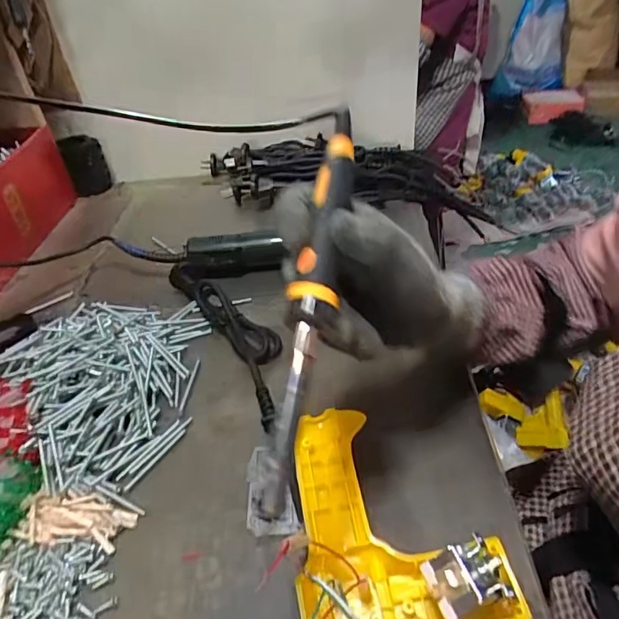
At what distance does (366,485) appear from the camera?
0.347m

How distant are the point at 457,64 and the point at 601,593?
108.2 cm

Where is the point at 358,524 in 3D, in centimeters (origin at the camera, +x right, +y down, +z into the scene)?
(3.0, 13.3, 30.1)

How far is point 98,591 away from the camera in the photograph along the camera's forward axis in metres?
0.304

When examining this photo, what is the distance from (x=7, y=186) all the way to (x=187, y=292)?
10.44 inches

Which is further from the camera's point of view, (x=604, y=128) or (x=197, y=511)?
(x=604, y=128)

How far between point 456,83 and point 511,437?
84.1cm

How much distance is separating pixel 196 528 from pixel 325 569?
3.95 inches

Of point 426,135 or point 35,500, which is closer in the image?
point 35,500

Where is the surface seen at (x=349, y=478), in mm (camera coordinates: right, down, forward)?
(26, 111, 320)

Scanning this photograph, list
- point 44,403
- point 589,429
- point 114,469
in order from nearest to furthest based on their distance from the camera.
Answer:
1. point 589,429
2. point 114,469
3. point 44,403

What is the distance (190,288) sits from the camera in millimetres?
510

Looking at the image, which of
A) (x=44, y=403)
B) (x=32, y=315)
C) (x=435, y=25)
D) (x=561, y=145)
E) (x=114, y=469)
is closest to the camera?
(x=114, y=469)

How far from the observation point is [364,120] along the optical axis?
0.688 meters

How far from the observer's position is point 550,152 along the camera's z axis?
2339mm

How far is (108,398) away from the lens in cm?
40.3

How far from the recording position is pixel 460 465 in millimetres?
345

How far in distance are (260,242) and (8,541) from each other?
1.146 feet

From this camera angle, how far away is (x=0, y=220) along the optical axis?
570 millimetres

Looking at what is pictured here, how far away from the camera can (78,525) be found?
33.0 centimetres

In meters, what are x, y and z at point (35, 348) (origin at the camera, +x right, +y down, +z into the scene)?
(-0.255, 0.036, 0.453)

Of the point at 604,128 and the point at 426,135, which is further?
the point at 604,128

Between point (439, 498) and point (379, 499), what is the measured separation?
40mm
